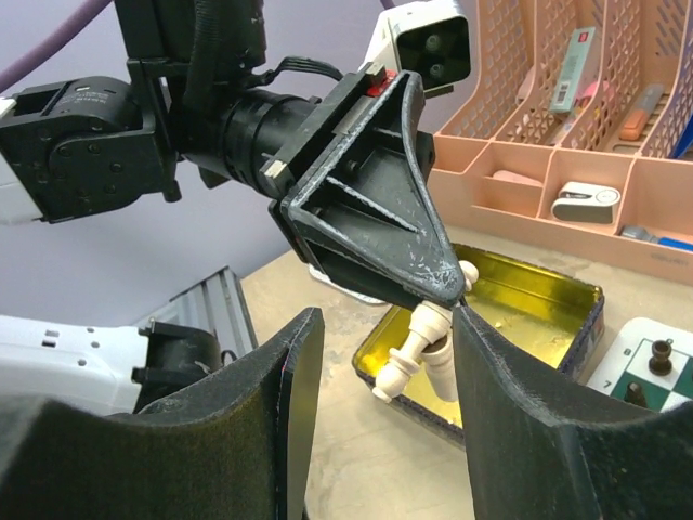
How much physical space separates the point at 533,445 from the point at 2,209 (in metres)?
0.302

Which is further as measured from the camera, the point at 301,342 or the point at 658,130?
the point at 658,130

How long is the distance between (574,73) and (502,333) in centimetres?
37.2

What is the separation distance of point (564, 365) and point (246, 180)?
0.268 metres

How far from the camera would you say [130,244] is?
2.152 feet

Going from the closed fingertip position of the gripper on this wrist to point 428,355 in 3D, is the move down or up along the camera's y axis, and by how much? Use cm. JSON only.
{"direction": "down", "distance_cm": 2.3}

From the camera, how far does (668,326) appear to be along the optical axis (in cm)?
37.9

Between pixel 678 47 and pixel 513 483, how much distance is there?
2.226 ft

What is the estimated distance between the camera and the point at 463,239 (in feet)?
1.848

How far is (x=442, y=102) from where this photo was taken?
0.681 meters

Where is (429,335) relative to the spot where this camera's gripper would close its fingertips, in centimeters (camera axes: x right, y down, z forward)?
(2.1, 1.4, 4.4)

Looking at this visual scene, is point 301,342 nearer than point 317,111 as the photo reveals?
Yes

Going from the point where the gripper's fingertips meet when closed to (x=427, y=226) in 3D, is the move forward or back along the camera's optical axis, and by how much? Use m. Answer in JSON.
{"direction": "forward", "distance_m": 0.053}

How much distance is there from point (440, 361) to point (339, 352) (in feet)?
1.085

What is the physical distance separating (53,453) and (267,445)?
1.97 inches

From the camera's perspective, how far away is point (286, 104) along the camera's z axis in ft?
0.837

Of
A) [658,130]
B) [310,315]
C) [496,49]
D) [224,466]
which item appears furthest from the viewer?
[496,49]

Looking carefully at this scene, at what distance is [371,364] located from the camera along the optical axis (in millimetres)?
448

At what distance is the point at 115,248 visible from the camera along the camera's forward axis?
0.650 m

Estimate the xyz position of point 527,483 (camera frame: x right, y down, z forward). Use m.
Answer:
(0.026, 0.033, 0.066)

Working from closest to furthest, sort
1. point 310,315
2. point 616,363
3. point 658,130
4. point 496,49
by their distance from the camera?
1. point 310,315
2. point 616,363
3. point 658,130
4. point 496,49

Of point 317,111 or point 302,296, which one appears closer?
point 317,111

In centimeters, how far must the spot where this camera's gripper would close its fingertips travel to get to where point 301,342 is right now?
4.4

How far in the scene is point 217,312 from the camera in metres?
0.659

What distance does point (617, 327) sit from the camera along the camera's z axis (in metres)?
0.401

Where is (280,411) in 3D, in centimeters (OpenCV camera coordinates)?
(-1.3, 2.9, 9.2)

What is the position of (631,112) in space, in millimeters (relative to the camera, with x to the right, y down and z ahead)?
(364, -189, 567)
